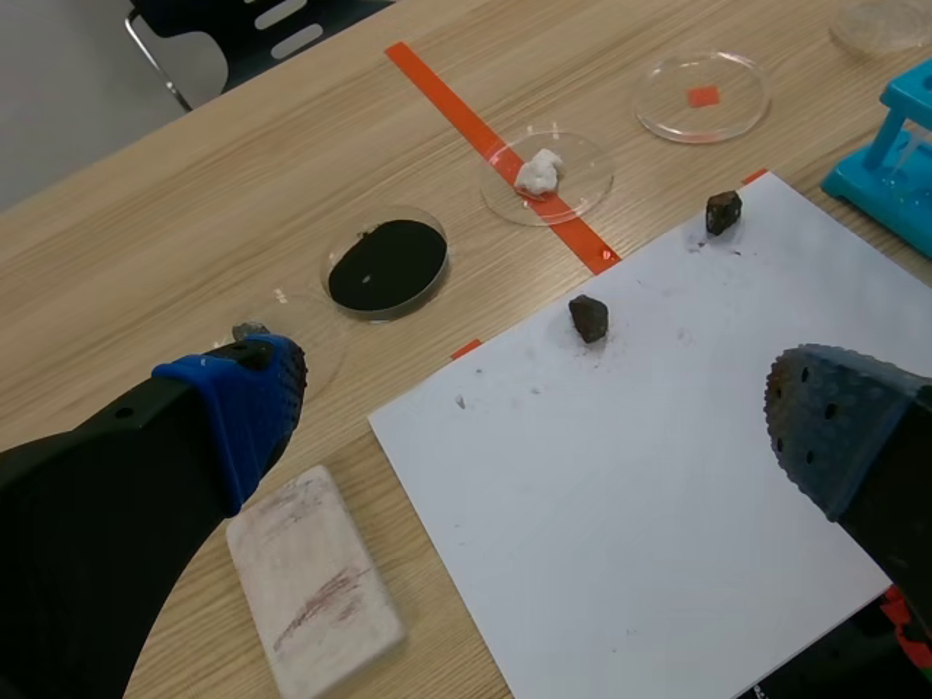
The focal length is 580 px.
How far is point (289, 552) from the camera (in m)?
0.29
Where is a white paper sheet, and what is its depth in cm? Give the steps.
Position in the image: (656, 482)
Opposite edges: (591, 281), (813, 639)
Size in pixels = √((813 - 591)² + (639 - 281)²) = 421 px
Physical size ≈ 21.2 cm
Distance from the camera = focal length · physical size / size in pixels = 580 · 21.2 / 421 = 29.2 cm
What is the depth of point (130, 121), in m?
1.03
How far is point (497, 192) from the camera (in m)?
0.41
